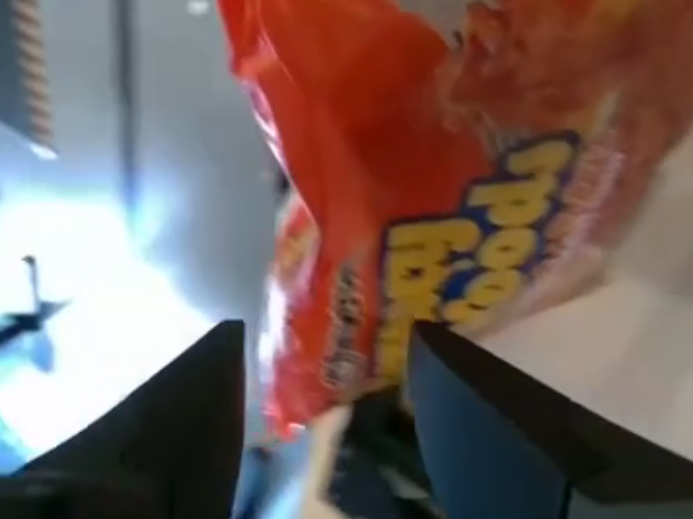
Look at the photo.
Which would the camera see as farther away: the spot at pixel (620, 393) or the packet @ (470, 140)?
=> Between the spot at pixel (620, 393) and the packet @ (470, 140), the one lying at greater depth is the spot at pixel (620, 393).
How far does the camera sit from the spot at pixel (164, 0)? Roughly is fine.
=> The spot at pixel (164, 0) has a depth from the camera of 59 inches.
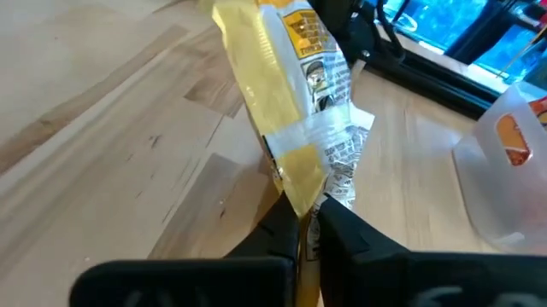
Which would the camera see as farther away: the spot at pixel (474, 248) or the spot at pixel (240, 14)?
=> Between the spot at pixel (474, 248) and the spot at pixel (240, 14), the one lying at greater depth is the spot at pixel (474, 248).
How far does the camera sit from the yellow Maruchan packet @ (286, 94)? Roughly is fine.
=> The yellow Maruchan packet @ (286, 94) has a depth from the camera of 4 inches.
